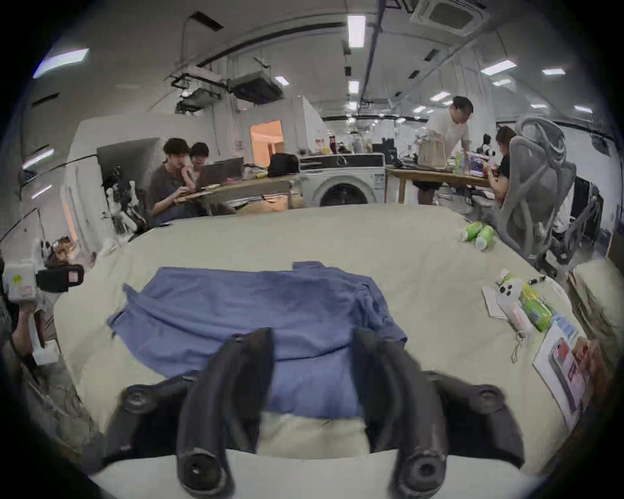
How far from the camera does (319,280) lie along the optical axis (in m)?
0.320

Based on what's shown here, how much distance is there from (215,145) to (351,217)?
629.1cm

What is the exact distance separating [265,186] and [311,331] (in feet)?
3.563

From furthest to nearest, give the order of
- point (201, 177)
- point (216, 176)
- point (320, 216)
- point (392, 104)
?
point (392, 104) → point (216, 176) → point (201, 177) → point (320, 216)

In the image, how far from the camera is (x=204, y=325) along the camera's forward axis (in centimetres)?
27.8

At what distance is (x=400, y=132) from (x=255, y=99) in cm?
606.2

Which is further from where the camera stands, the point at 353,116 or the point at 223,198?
the point at 353,116

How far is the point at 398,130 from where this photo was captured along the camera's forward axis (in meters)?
6.424

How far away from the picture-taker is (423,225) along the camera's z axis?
2.010 ft

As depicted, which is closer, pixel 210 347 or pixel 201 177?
pixel 210 347

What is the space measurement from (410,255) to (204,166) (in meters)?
1.375

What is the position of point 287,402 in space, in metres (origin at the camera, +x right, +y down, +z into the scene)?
(-0.028, 0.177, 0.166)

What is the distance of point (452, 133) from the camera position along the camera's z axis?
110.8cm

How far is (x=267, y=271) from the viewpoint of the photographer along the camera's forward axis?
0.385 meters

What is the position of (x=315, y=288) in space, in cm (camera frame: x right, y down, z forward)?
(0.6, 6.8, 31.6)

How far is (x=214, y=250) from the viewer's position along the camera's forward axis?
23.06 inches

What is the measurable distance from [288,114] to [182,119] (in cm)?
332.4

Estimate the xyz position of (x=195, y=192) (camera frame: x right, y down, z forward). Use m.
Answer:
(-0.864, -0.424, 1.162)

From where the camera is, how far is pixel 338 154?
3.682 feet

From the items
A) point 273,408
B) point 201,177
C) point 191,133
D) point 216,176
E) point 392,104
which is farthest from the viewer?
point 392,104

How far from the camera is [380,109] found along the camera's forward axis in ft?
19.832

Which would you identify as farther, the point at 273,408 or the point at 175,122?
the point at 175,122

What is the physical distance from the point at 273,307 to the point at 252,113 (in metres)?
6.813
